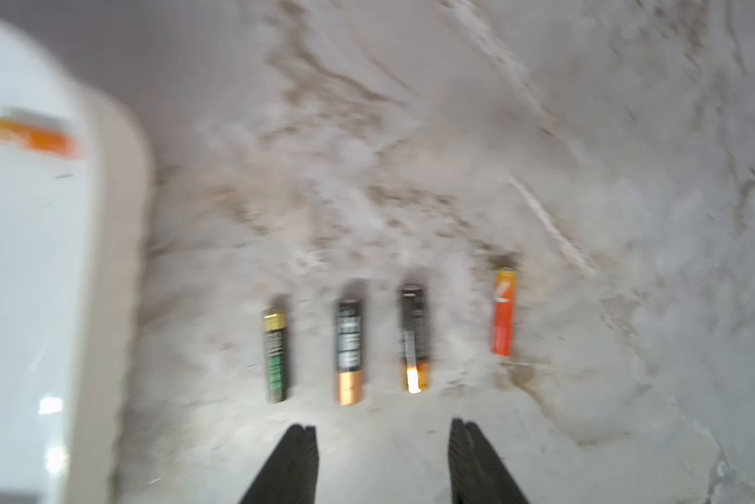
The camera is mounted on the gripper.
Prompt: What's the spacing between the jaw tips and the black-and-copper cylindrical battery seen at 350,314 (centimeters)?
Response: 10.7 cm

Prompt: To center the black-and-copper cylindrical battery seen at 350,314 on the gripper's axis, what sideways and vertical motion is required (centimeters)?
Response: left: 1.8 cm, then down: 4.3 cm

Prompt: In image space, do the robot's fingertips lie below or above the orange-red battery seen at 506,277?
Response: below

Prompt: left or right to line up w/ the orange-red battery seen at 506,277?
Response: right

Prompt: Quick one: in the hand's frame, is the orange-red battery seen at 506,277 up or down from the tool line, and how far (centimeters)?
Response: down: 3.2 cm

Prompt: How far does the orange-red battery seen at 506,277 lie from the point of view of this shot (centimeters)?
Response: 20.7 cm

